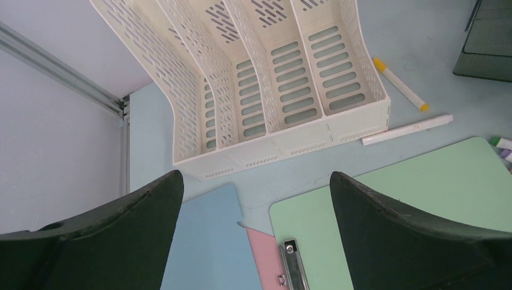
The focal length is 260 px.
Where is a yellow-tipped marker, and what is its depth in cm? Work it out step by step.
Location: (398, 82)
Edges: (373, 59), (426, 110)
Apparent size = sqrt((426 - 373)^2 + (110 - 59)^2) = 74 px
Real size: about 12.2 cm
Distance from the camera = focal length * real size / apparent size = 260 * 12.2 / 74 = 42.9 cm
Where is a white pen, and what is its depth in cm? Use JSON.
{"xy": [407, 128], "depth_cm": 37.3}
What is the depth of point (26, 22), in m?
0.482
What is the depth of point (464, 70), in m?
0.366
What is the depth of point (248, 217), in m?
0.421
